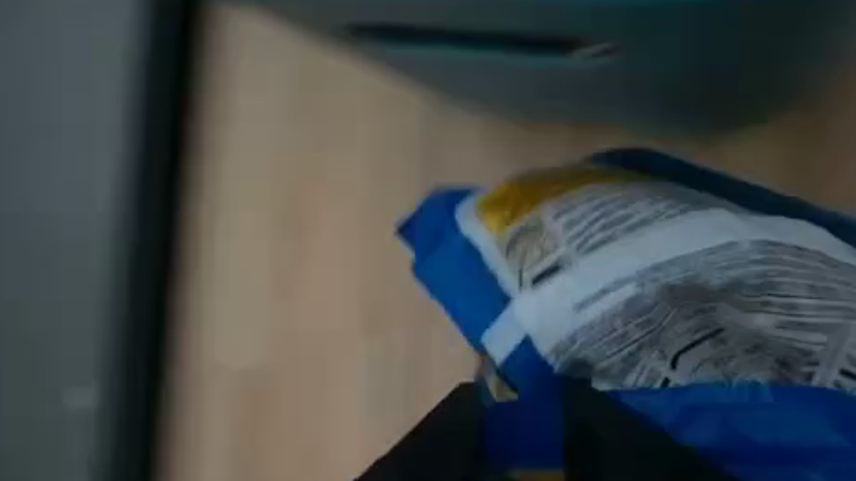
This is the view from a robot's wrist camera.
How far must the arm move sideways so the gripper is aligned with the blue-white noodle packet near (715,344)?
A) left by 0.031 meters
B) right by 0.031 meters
B
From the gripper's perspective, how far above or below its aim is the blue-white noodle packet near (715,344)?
up by 0.015 meters
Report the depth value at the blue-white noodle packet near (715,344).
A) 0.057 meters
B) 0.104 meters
B
